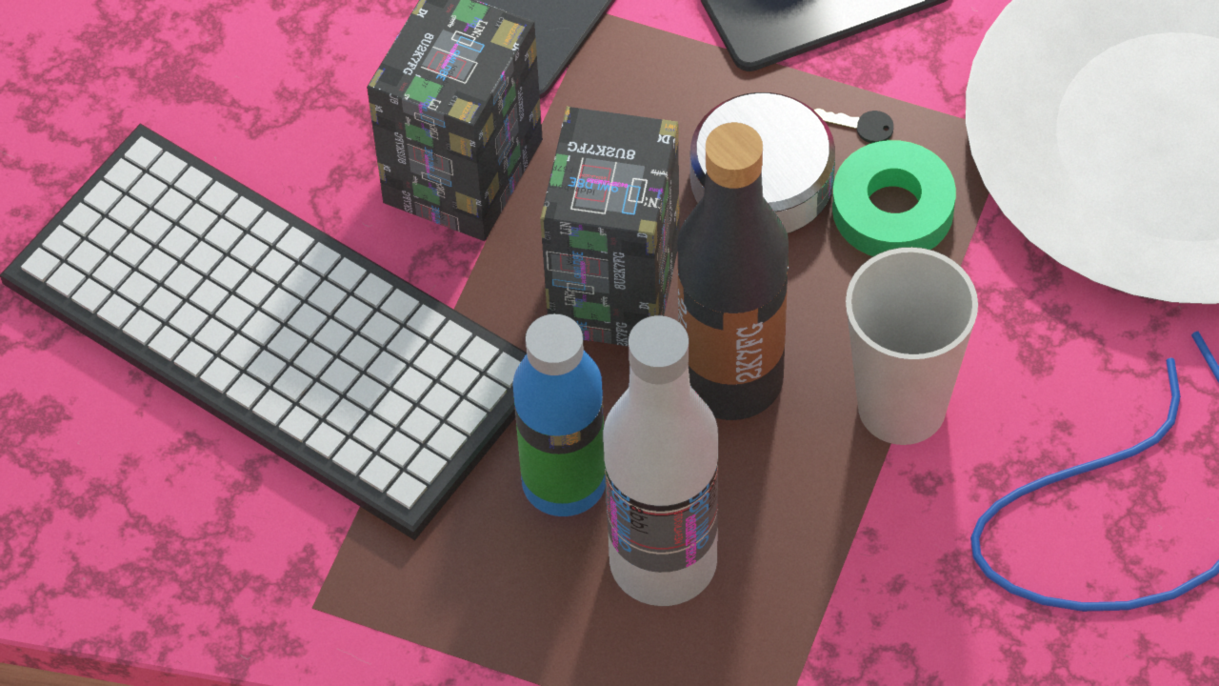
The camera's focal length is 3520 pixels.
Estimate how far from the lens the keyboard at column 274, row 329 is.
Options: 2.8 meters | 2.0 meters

2.0 meters

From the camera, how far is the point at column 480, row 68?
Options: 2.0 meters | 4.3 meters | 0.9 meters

2.0 meters

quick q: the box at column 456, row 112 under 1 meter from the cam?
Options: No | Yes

No

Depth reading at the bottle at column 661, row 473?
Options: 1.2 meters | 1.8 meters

1.8 meters

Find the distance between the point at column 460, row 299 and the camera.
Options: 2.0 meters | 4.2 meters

2.0 meters

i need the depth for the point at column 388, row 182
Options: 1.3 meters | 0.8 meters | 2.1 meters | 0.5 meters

2.1 meters

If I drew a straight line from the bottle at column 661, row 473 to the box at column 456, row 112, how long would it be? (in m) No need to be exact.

0.3 meters.

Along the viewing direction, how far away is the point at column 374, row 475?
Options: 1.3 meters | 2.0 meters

2.0 meters

